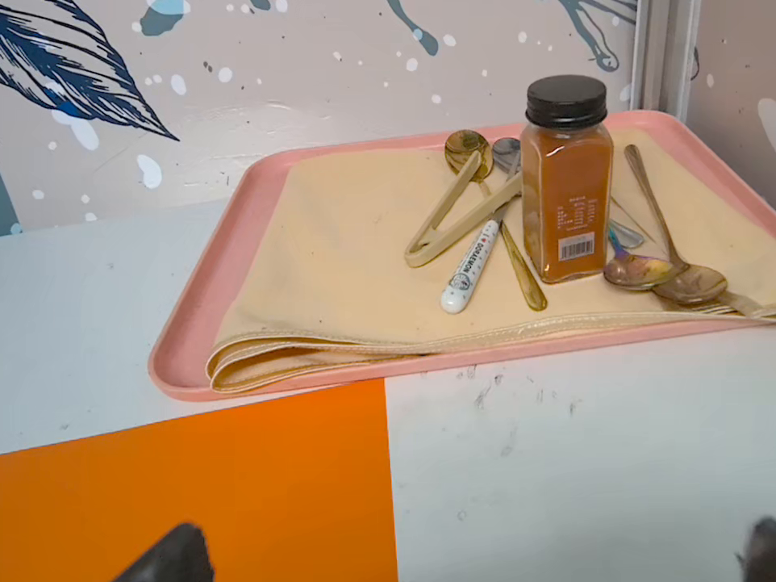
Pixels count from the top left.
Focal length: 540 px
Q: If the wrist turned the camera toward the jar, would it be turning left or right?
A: right
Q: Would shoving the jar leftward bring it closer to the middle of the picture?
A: yes
